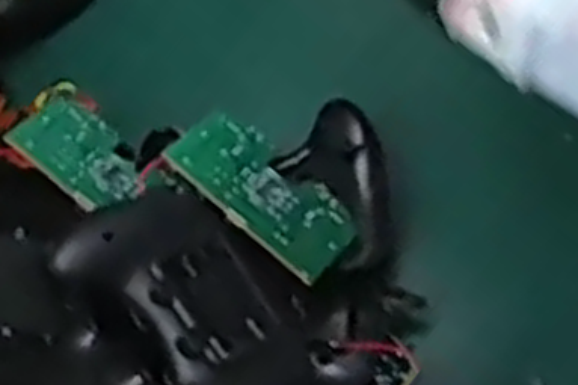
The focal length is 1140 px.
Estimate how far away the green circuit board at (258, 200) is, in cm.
54.9
